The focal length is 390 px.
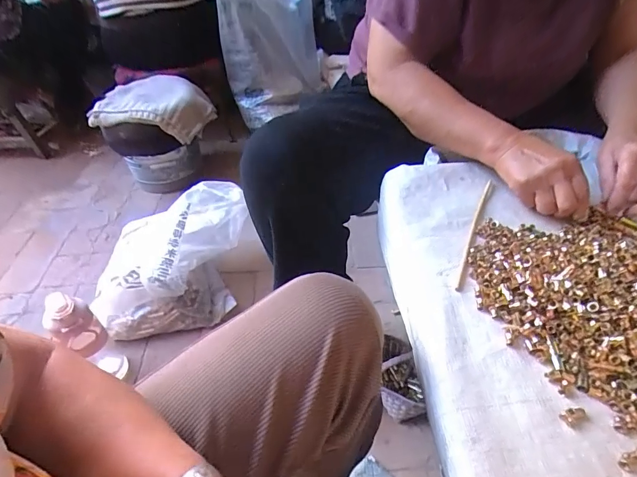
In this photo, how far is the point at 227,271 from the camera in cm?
101.5

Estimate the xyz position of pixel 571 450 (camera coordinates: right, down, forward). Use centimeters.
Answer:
(20.4, 17.1, 31.8)

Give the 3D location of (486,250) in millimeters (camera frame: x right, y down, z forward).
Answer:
(199, 14, 468)

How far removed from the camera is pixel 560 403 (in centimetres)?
34.5

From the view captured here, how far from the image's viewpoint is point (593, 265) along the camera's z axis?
1.342 feet

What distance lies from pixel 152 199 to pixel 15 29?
1.987 feet

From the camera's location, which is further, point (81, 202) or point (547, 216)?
point (81, 202)

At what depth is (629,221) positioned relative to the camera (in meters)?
0.502

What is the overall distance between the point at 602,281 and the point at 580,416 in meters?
0.135

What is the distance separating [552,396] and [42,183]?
1.524 meters

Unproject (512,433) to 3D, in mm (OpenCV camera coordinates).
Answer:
(160, 161, 325)

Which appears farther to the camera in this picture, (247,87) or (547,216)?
(247,87)

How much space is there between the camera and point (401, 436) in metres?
0.719

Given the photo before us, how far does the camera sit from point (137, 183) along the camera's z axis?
1.241 metres

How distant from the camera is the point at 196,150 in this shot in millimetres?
1122

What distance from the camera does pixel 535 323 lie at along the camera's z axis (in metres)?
0.390

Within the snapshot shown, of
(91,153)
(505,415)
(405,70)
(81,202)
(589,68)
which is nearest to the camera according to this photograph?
(505,415)

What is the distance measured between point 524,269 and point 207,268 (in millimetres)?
774

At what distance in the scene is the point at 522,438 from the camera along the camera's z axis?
322 millimetres

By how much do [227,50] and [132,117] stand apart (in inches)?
13.19

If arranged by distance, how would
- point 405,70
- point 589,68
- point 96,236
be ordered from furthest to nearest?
1. point 96,236
2. point 589,68
3. point 405,70

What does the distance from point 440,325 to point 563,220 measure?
0.833 feet
